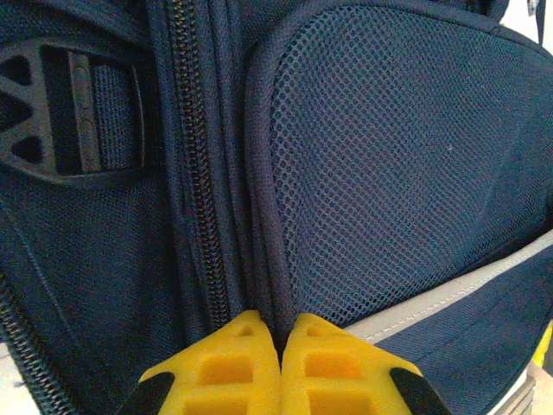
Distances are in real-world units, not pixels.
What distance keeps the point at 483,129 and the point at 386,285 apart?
79mm

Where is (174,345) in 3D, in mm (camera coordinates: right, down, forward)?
(-34, 46, 112)

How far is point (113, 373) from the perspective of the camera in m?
0.11

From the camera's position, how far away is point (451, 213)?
0.13m

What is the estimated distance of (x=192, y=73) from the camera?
8.5 cm

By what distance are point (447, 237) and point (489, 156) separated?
0.04 m

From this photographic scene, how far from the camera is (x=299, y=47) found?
0.09 meters

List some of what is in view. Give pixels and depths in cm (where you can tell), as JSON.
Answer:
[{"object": "black strap buckle", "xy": [60, 112]}, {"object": "zipper", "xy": [194, 173], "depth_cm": 9.2}, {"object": "mesh side pocket", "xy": [406, 156]}]

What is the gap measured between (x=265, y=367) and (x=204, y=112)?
62 millimetres

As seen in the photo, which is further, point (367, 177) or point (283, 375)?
point (367, 177)

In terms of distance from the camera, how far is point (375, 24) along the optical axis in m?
0.10

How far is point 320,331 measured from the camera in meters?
0.08

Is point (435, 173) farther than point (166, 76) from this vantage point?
Yes

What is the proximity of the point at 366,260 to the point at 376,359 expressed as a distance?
0.143 feet

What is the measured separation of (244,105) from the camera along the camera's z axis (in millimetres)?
88

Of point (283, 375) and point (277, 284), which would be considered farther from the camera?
point (277, 284)

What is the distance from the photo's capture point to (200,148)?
0.09 metres

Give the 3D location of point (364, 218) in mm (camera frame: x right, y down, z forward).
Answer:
(27, 3, 105)
